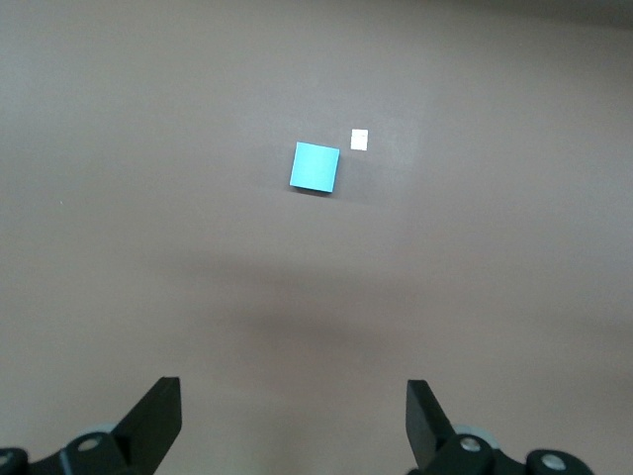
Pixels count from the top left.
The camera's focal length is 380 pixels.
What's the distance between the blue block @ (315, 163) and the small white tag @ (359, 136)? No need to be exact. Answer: roughly 3 inches
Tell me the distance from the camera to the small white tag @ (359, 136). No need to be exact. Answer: roughly 23 inches
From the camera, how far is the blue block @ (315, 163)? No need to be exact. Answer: roughly 22 inches
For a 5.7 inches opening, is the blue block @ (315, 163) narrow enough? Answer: yes
